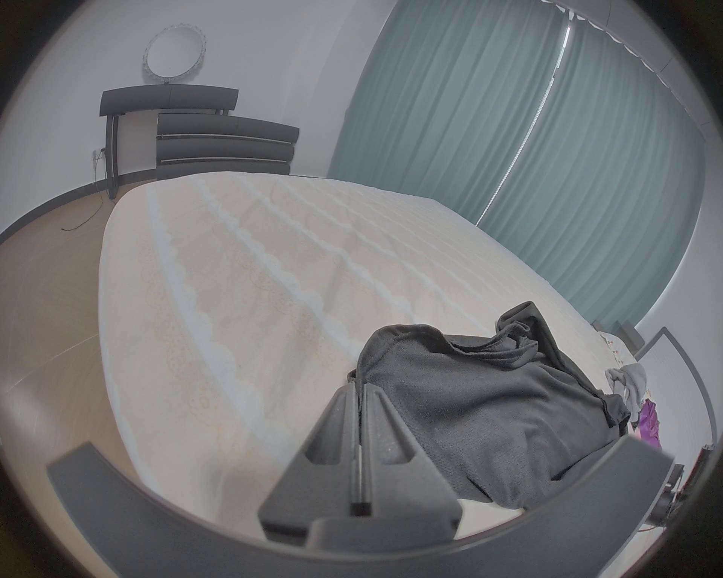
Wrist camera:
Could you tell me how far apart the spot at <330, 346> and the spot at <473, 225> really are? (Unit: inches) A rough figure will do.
I'd say 49 inches.
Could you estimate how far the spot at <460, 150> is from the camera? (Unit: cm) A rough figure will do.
Roughly 119 centimetres.
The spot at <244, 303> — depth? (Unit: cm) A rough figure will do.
13 centimetres or so.
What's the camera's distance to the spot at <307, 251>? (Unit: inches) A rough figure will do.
About 8 inches from the camera.
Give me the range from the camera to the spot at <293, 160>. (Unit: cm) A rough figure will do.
Looks like 163 centimetres.
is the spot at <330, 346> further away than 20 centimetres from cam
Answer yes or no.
No
